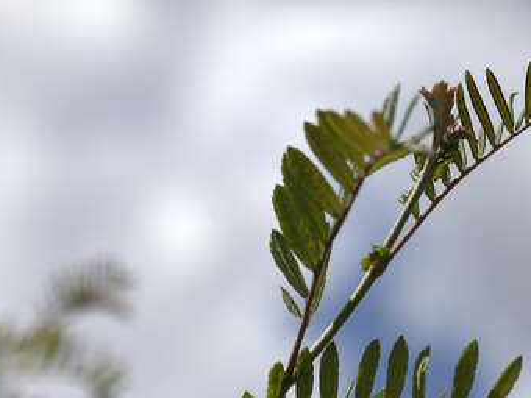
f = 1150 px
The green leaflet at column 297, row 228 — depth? Approx. 34.1 cm.
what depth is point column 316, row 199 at Approx. 33.7 cm.
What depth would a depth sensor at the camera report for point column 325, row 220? Approx. 34.1 cm.
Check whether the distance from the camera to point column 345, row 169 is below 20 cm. Nope.
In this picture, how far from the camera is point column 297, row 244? Approx. 34.2 cm.
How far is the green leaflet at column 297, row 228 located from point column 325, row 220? Approx. 0.9 cm.
